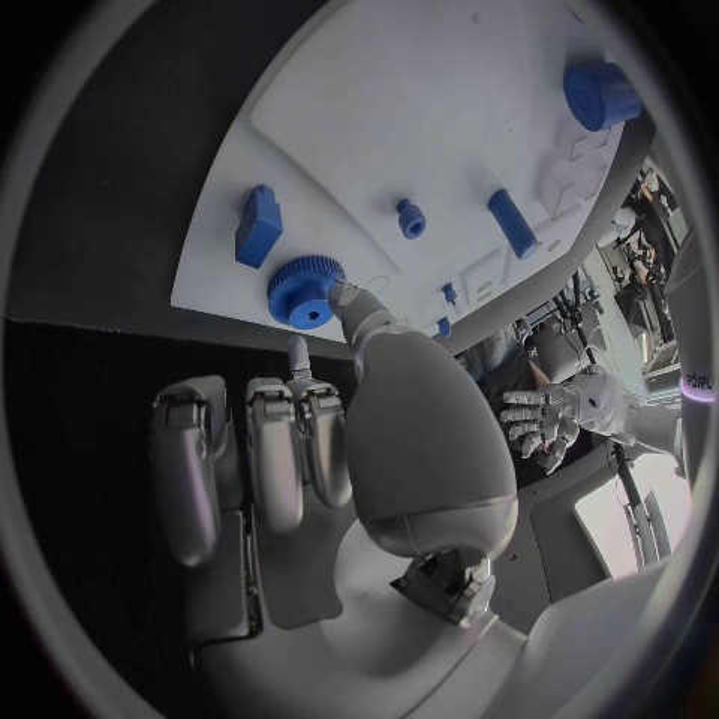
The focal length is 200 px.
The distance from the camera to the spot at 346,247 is 12.3 centimetres.
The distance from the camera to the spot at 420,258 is 13.4 centimetres.
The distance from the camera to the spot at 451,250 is 13.6 centimetres.
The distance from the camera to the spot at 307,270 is 11.5 centimetres.
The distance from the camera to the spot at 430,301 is 23.2 centimetres.
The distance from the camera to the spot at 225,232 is 8.1 centimetres.
